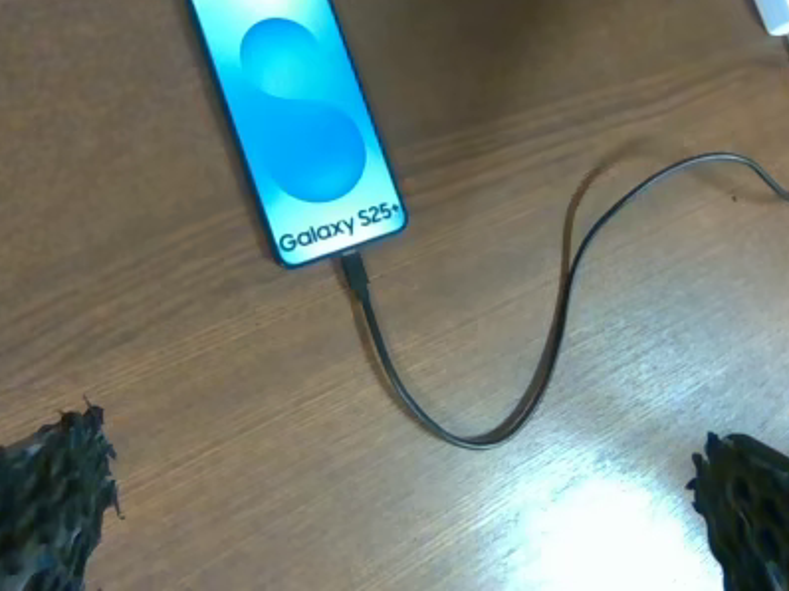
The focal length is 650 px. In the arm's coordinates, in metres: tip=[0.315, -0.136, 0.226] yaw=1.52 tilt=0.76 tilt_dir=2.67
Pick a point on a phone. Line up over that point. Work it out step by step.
Phone: pixel (320, 173)
Spot straight below the gripper: (232, 405)
Offset right in the picture ≈ 0.036 m
Offset up in the picture ≈ 0.120 m
Picture right, in the arm's axes = (cos(yaw), sin(yaw)) = (cos(1.52), sin(1.52)) = (0.051, 0.999)
Picture up, in the arm's axes = (-sin(yaw), cos(yaw)) = (-0.999, 0.051)
Move = offset right · picture right + offset up · picture up = 0.036 · (0.051, 0.999) + 0.120 · (-0.999, 0.051) = (-0.118, 0.042) m
New position = tip + move = (0.315, -0.136) + (-0.118, 0.042) = (0.197, -0.094) m
Length of the move = √((-0.118)² + 0.042²) = 0.125 m
Already lined up (within 0.02 m)? 0.125 ≥ 0.02, so no
